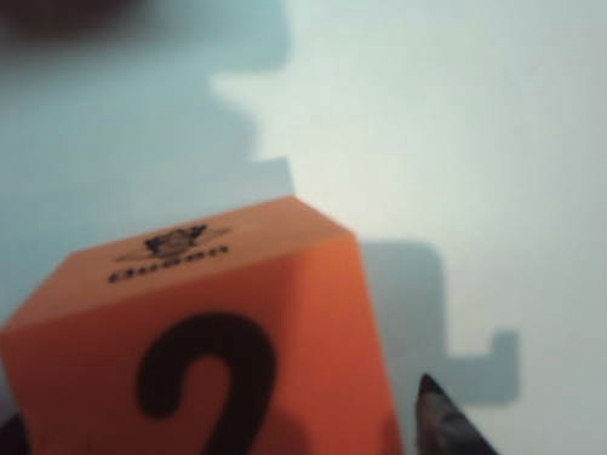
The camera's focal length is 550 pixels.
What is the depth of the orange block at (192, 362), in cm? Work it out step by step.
Real size ≈ 4.7 cm
Edge pixels: (17, 401), (373, 323)
Size in the image = √((373 − 17)² + (401 − 323)²) = 364 px
Depth = focal length × real size / size in the image = 550 × 4.7 / 364 = 7.1 cm
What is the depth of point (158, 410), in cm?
7.1
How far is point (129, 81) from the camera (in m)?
0.126
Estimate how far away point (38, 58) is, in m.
0.124
